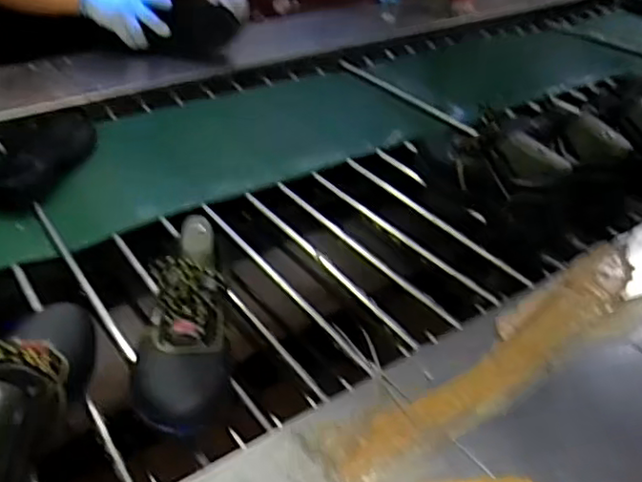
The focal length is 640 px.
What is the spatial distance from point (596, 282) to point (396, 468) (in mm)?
389

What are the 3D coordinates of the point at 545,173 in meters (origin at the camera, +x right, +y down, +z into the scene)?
(0.302, -0.092, 0.876)

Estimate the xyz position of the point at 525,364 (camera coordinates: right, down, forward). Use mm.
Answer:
(212, 128, 677)

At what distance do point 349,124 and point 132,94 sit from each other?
427 millimetres

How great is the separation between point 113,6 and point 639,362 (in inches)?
45.19

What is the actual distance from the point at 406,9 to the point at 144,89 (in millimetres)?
1368

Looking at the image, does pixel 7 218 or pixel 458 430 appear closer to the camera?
pixel 458 430

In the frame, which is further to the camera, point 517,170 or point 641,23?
point 641,23

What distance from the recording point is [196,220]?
2.477 ft

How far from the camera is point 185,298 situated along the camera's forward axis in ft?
2.116

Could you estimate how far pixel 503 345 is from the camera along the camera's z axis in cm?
69.7

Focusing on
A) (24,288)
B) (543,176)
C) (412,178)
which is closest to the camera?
(24,288)

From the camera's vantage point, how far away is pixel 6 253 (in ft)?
2.727

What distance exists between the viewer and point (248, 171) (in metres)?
1.080

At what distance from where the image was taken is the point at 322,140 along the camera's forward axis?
1.162 meters

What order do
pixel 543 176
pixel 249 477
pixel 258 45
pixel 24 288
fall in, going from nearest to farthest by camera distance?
pixel 249 477 < pixel 24 288 < pixel 543 176 < pixel 258 45

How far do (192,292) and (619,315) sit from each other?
49.4cm

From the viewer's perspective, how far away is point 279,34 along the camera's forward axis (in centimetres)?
154.6

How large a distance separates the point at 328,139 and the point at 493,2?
3.205ft

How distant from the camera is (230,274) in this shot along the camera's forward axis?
1.225 m

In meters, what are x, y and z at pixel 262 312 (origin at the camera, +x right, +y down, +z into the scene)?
(-0.115, 0.139, 1.231)

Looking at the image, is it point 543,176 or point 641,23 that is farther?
point 641,23

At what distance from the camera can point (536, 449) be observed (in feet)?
1.976
